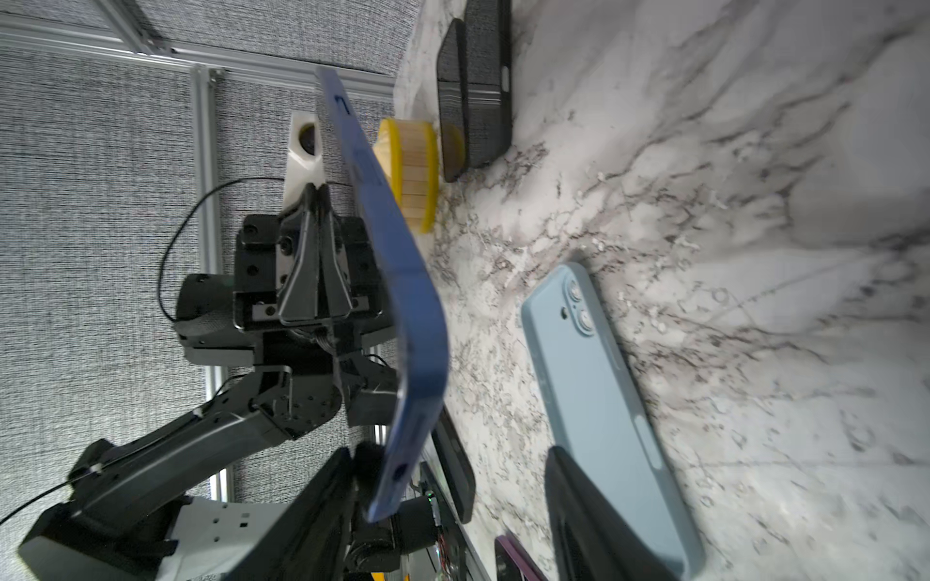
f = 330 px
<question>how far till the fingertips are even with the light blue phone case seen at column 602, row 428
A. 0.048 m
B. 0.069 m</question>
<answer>B. 0.069 m</answer>
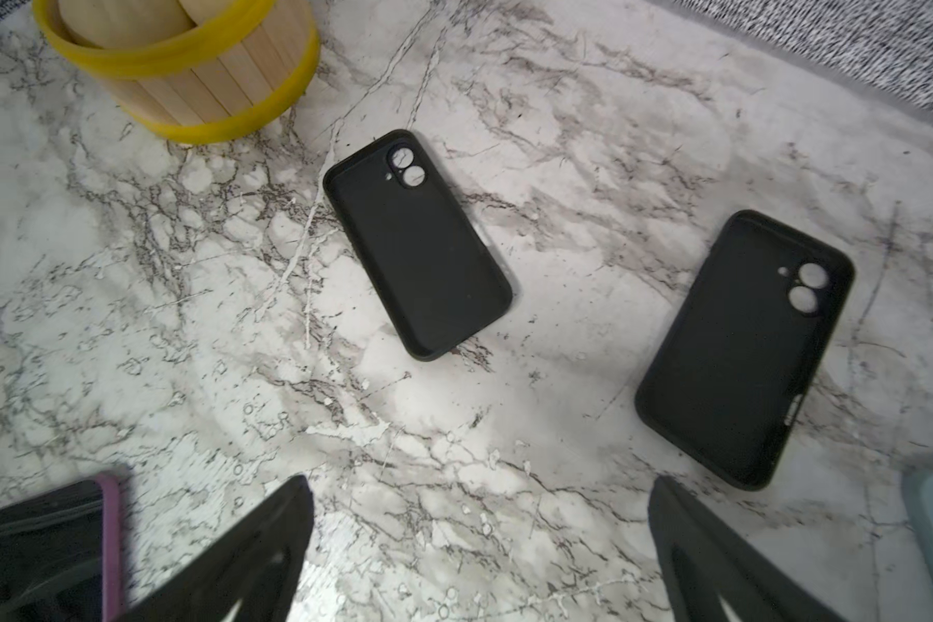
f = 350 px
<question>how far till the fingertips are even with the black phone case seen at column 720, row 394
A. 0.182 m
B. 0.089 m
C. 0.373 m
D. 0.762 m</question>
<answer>B. 0.089 m</answer>
